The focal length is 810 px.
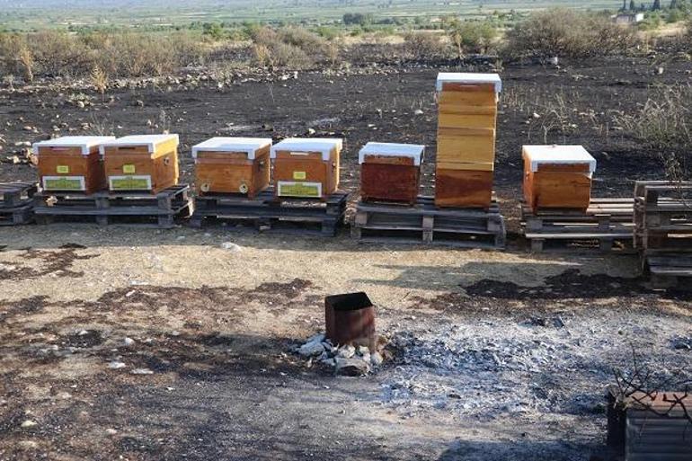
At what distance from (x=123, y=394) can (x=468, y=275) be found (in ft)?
13.6

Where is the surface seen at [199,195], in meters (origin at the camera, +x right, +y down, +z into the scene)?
(-1.87, -0.45, 10.40)

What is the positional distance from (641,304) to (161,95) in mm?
18177

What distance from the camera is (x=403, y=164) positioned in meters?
9.55

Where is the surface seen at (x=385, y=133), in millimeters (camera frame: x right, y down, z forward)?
(794, -1927, 16094)

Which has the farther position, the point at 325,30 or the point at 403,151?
the point at 325,30

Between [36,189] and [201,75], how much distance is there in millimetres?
19349

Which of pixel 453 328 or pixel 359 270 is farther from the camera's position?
pixel 359 270

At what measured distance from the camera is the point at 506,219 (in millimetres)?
10633

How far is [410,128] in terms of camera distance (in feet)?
54.0

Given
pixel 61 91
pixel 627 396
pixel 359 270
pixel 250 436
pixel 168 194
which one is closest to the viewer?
pixel 627 396

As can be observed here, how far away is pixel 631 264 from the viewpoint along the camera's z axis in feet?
29.5

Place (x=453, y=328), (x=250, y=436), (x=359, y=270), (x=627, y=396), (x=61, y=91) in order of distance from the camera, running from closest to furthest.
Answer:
(x=627, y=396) < (x=250, y=436) < (x=453, y=328) < (x=359, y=270) < (x=61, y=91)

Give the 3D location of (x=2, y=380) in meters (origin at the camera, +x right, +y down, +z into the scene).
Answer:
(-2.60, 1.13, 6.12)

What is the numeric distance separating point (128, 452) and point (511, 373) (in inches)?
114

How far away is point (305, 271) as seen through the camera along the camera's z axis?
888cm

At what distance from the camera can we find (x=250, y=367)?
21.0 feet

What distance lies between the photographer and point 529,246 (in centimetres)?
966

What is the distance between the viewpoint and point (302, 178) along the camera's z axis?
392 inches

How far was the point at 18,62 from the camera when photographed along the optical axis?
31.6 meters

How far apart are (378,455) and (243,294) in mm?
3479

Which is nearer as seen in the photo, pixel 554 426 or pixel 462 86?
pixel 554 426

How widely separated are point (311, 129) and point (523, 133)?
423 cm
